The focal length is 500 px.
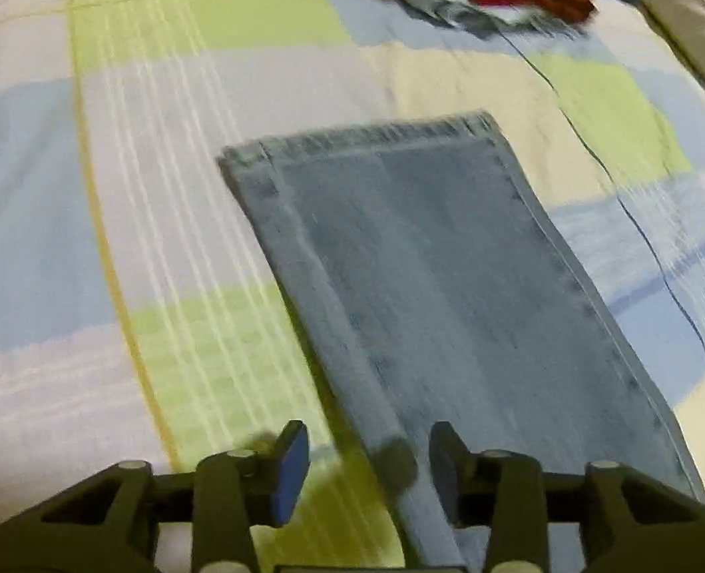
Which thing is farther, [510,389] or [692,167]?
[692,167]

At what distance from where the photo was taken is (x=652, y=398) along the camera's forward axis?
0.222 m

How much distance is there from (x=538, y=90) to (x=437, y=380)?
0.230 m

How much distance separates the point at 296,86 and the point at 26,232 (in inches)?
5.72

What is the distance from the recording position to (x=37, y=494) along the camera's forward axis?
0.133 m

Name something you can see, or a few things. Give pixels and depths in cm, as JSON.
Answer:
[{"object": "checked bed sheet", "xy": [149, 166], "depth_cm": 19.6}]

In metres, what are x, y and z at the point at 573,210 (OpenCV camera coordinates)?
(0.126, -0.045, 0.266)

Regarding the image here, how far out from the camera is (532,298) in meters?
0.225

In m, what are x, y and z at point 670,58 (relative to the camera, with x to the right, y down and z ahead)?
(0.351, -0.263, 0.437)

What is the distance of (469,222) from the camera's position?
0.766ft

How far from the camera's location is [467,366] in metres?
0.197

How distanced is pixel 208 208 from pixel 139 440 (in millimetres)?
94

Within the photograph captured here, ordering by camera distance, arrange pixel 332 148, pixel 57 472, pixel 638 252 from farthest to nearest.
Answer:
pixel 638 252 > pixel 332 148 > pixel 57 472

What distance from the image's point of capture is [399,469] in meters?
0.168

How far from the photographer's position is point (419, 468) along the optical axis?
0.169m

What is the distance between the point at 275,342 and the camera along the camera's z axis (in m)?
0.180

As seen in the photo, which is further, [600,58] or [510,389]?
[600,58]

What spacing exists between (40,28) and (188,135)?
0.433 ft
